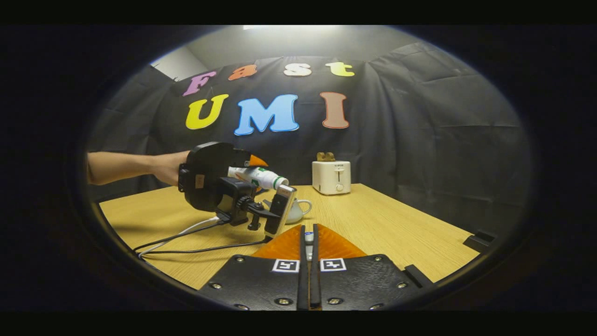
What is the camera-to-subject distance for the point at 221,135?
69.8cm

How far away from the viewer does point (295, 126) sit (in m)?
0.72

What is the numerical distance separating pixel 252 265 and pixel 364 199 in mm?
481

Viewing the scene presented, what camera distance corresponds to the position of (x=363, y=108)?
2.300 ft

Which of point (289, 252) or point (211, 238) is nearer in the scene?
point (289, 252)

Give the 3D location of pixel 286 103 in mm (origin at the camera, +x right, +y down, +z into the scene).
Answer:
(-73, -485, 689)

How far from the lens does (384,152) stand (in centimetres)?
66.4

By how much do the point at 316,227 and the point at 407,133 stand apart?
0.77 m

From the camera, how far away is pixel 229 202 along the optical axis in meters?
0.18

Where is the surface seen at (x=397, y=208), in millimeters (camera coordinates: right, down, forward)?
(303, 101, 341)

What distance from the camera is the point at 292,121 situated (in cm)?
71.0

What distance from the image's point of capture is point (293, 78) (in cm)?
65.7

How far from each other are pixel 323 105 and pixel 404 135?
0.50 metres

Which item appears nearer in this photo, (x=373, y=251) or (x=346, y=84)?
(x=373, y=251)

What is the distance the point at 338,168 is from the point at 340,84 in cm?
67.7

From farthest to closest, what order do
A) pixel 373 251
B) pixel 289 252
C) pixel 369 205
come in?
1. pixel 369 205
2. pixel 373 251
3. pixel 289 252

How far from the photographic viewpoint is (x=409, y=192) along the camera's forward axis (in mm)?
557

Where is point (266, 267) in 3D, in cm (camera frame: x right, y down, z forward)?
(-1.8, 5.6, 6.1)

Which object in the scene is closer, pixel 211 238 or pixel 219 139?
pixel 211 238

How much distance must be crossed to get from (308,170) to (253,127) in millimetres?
407

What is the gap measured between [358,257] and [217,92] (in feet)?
3.61

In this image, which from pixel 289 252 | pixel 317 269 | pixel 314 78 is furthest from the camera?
pixel 314 78

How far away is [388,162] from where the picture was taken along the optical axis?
0.66 meters
